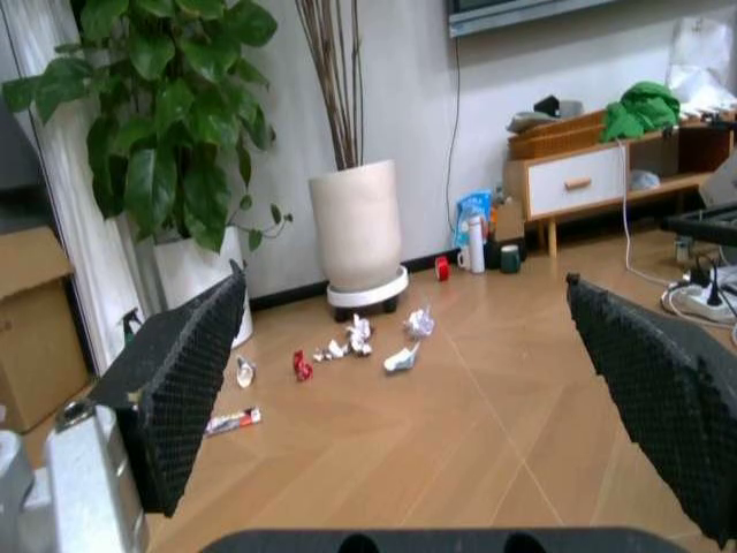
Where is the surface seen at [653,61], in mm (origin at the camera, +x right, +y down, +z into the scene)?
(1592, -891, 2027)

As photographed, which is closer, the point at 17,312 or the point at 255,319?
the point at 17,312

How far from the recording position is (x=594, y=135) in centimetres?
179.0

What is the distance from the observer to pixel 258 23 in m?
1.685

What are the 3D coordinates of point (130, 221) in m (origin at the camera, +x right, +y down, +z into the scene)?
(-1.073, -0.189, 1.683)

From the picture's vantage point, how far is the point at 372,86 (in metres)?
1.975

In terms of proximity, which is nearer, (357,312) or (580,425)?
(580,425)

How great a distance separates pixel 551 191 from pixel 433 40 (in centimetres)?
84.3

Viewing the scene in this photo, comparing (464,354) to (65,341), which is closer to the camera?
(464,354)

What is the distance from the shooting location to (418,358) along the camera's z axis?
4.086 feet

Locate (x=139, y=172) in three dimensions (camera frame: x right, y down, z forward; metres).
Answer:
(-0.838, -0.292, 1.368)

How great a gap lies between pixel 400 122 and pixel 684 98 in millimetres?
1509

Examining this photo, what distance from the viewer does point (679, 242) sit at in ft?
4.705

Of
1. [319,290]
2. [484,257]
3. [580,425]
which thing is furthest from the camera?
[319,290]

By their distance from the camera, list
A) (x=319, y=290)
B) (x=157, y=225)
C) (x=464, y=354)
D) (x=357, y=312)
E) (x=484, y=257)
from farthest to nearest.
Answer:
(x=319, y=290) → (x=484, y=257) → (x=357, y=312) → (x=157, y=225) → (x=464, y=354)

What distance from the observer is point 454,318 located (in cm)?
146.4

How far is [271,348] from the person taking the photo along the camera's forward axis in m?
1.586

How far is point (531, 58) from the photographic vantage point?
2.002 metres

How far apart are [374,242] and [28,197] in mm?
1592

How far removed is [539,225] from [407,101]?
88.9 cm

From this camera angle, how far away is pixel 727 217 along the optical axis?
131.5cm

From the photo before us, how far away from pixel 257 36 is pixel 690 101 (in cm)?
219.1

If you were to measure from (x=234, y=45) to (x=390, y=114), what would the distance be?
0.831 metres
